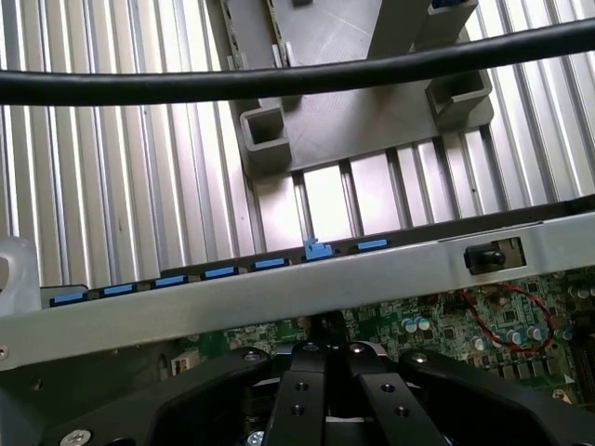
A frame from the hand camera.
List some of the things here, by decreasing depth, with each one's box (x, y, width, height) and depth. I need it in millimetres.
- gray plastic bracket: [414, 0, 64, 50]; 279 mm
- green circuit board: [180, 268, 415, 137]; 262 mm
- red wire: [457, 285, 98, 69]; 262 mm
- gray plastic bracket: [426, 71, 66, 60]; 260 mm
- gray plastic bracket: [240, 106, 52, 69]; 259 mm
- white plastic handle: [0, 237, 41, 79]; 149 mm
- blue plastic clip: [305, 239, 30, 22]; 146 mm
- blue plastic clip: [103, 284, 32, 13]; 139 mm
- blue plastic clip: [50, 292, 36, 15]; 139 mm
- blue plastic clip: [203, 267, 36, 13]; 139 mm
- blue plastic clip: [154, 275, 34, 13]; 139 mm
- blue plastic clip: [253, 258, 36, 12]; 137 mm
- blue plastic clip: [357, 239, 32, 12]; 136 mm
- silver metal bar: [0, 213, 595, 157]; 119 mm
- black latch: [464, 243, 43, 32]; 113 mm

